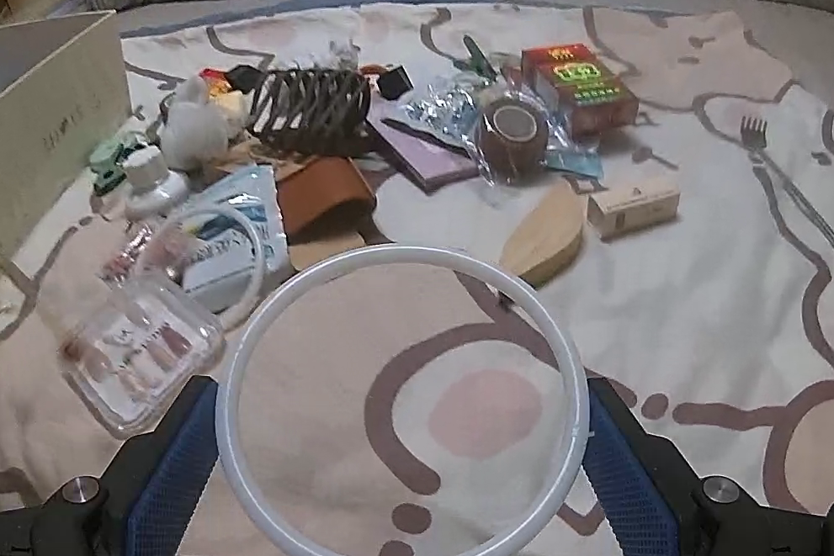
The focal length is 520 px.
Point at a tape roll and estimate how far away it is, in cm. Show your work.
Pixel: (511, 132)
Edge pixels: (478, 128), (546, 148)
Size in pixels = sqrt((546 - 478)**2 + (148 - 128)**2) = 71 px
Physical size ~ 4.4 cm
Depth = focal length * physical size / size in pixels = 520 * 4.4 / 71 = 32.2 cm
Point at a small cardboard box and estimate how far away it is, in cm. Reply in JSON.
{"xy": [43, 87], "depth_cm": 32.0}
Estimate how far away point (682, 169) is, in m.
0.320
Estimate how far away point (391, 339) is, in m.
0.237
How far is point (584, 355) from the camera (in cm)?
22.3
